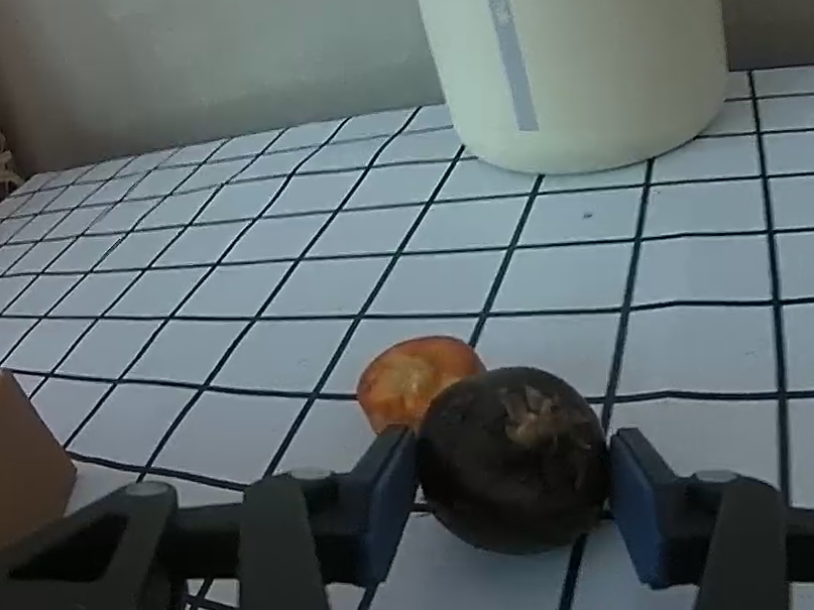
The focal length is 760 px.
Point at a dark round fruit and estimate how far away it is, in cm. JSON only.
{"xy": [514, 460], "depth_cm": 12.9}
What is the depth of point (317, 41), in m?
0.46
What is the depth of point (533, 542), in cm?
13.0
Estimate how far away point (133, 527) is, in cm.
7.6
